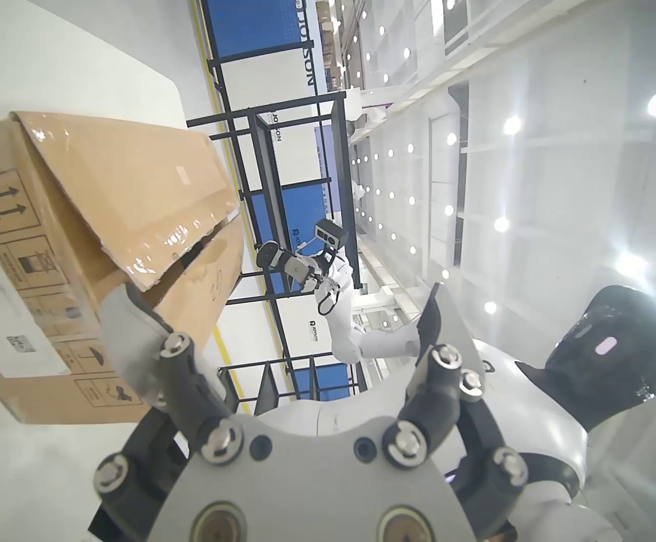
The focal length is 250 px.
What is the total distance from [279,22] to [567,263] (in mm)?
4662

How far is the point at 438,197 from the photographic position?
17.490 ft

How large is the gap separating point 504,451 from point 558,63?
5026mm

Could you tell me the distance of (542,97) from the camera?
307.1 centimetres

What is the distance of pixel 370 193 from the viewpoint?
7309 mm

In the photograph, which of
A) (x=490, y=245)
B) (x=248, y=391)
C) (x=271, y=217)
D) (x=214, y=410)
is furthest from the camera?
(x=490, y=245)

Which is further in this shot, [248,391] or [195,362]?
[248,391]

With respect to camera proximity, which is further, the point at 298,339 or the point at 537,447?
the point at 298,339

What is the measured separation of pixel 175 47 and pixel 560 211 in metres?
4.780

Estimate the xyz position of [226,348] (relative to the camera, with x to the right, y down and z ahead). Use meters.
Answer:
(-0.747, 0.625, 2.102)

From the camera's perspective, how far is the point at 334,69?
549.7 centimetres

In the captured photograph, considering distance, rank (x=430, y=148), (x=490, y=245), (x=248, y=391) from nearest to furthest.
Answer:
(x=248, y=391) < (x=490, y=245) < (x=430, y=148)

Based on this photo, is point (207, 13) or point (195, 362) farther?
point (207, 13)

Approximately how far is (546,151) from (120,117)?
15.611ft

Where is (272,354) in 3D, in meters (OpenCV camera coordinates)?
(-0.571, 1.107, 3.443)

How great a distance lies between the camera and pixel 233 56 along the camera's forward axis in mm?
2518

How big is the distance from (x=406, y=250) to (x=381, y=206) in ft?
5.071

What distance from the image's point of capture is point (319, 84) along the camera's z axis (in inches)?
109.63

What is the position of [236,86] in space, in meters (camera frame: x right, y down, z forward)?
(-0.863, -2.109, 2.661)

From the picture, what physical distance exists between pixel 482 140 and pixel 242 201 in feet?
13.818

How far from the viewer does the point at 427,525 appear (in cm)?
4.5

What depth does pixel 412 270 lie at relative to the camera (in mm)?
6405

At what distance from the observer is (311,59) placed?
258.0cm
